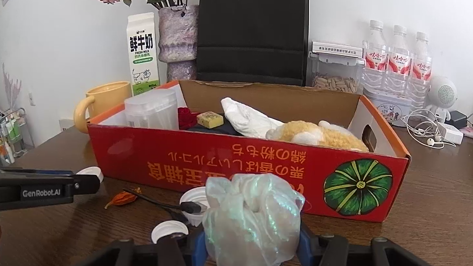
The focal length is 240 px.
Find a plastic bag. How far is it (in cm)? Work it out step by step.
Pixel: (251, 222)
Edges: (203, 223), (299, 223)
Span in pixels = 299 - 203 = 96 px
Real span ~ 4.6 cm
Depth = focal length * real span / span in pixels = 240 * 4.6 / 96 = 11.5 cm
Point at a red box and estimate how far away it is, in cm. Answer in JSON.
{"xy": [342, 184], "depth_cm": 19.1}
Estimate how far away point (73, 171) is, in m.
0.27
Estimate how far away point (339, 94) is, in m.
0.36
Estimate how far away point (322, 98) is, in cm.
37.3
